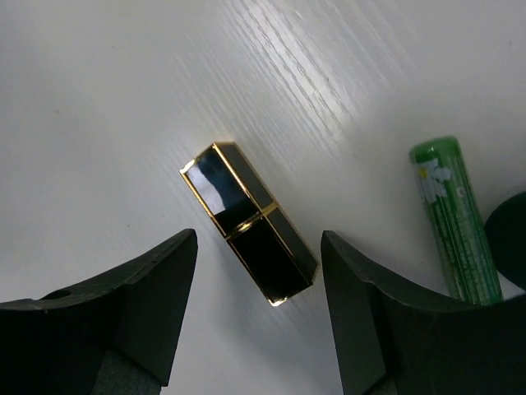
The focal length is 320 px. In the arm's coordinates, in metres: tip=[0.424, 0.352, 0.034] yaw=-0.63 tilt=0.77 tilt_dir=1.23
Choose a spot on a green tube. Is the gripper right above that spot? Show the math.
Green tube: at (470, 271)
Going straight down, the gripper lands at: (257, 236)
Gap right in the image ≈ 0.087 m
Gap up in the image ≈ -0.006 m
Image right, in the arm's axes = (cos(yaw), sin(yaw)) = (cos(-0.63), sin(-0.63)) = (0.808, -0.589)
Image up, in the arm's axes = (-sin(yaw), cos(yaw)) = (0.589, 0.808)
Move = gap right × image right + gap up × image up = 0.087 × (0.808, -0.589) + (-0.006) × (0.589, 0.808) = (0.067, -0.056) m
New position = tip + move = (0.424, 0.352) + (0.067, -0.056) = (0.491, 0.296) m
Length of the move = √(0.067² + (-0.056)²) = 0.087 m
Lined up (within 0.02 m)? 0.087 ≥ 0.02, so no
